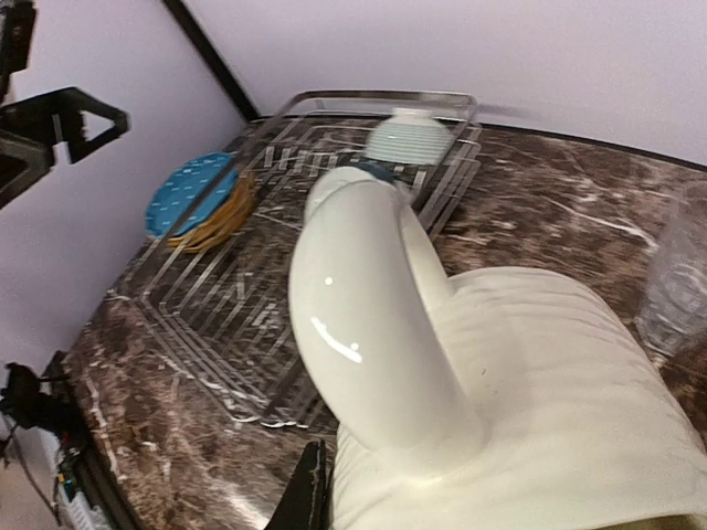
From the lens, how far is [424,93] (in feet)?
1.35

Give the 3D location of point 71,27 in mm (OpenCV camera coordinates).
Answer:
(-529, -464, 500)

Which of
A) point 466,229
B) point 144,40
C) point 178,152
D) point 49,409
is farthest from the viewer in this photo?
point 178,152

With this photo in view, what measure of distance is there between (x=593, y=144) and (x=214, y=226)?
1.831 feet

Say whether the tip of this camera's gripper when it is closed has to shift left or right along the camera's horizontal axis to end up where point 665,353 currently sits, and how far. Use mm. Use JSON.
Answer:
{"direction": "right", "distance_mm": 286}

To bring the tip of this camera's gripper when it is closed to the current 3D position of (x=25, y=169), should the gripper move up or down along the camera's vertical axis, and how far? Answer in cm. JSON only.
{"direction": "up", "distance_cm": 10.8}

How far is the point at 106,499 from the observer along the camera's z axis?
1.257ft

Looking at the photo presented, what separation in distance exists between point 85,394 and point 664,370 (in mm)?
797

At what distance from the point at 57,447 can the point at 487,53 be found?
909 millimetres

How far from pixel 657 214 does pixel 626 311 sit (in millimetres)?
134

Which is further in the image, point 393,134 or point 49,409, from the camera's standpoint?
point 49,409

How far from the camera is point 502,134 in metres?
0.48

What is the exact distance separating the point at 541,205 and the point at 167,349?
533mm

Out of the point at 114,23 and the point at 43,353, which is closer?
the point at 114,23

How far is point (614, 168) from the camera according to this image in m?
0.37

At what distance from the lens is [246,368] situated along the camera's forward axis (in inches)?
16.90

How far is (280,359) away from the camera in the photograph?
0.42 m

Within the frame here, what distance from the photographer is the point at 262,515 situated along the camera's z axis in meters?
0.31

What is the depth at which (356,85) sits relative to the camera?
2.051ft

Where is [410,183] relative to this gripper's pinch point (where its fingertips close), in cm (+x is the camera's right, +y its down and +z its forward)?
(7.0, -13.8, 29.3)

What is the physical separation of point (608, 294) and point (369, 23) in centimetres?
48.8

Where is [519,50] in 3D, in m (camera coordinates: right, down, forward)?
(0.227, -0.277, 0.397)

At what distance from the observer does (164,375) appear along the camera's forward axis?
1.566 feet

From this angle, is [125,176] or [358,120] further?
[125,176]

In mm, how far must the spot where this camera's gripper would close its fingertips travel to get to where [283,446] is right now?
296

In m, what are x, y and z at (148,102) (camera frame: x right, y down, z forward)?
(-0.419, -0.352, 0.690)

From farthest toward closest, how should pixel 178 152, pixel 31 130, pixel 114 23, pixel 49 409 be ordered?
1. pixel 178 152
2. pixel 114 23
3. pixel 49 409
4. pixel 31 130
